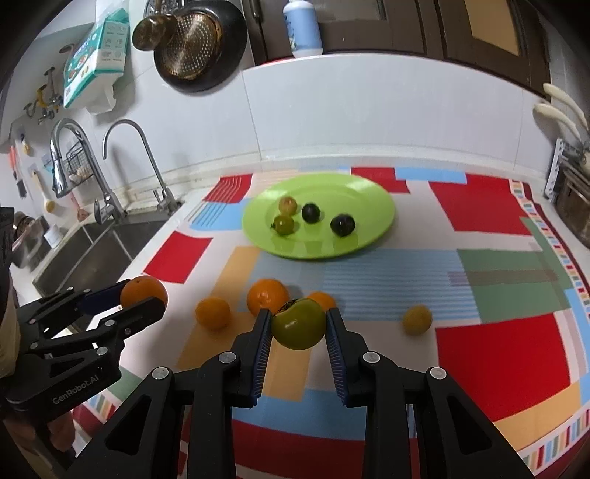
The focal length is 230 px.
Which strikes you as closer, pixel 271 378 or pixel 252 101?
pixel 271 378

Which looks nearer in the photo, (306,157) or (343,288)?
(343,288)

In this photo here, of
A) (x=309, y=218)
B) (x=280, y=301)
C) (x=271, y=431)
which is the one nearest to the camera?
(x=271, y=431)

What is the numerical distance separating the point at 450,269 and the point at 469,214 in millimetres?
144

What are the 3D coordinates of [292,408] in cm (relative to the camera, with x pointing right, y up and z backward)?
(-0.4, -11.9, -14.5)

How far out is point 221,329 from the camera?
0.687ft

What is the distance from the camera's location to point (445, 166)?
1.168 feet

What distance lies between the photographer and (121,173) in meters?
0.54

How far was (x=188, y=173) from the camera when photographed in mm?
501

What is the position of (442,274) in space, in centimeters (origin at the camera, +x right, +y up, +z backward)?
(16.0, -2.3, -21.4)

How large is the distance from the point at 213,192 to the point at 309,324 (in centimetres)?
41.0

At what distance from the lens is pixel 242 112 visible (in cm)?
38.7

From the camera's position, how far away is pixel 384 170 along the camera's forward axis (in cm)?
38.9

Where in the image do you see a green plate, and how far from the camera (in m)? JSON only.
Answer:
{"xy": [368, 191], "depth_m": 0.333}

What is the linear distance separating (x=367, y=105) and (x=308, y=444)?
475 mm

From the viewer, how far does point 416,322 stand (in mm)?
163

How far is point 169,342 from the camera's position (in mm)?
202

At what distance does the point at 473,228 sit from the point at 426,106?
24.0 cm

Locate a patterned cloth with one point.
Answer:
(497, 353)
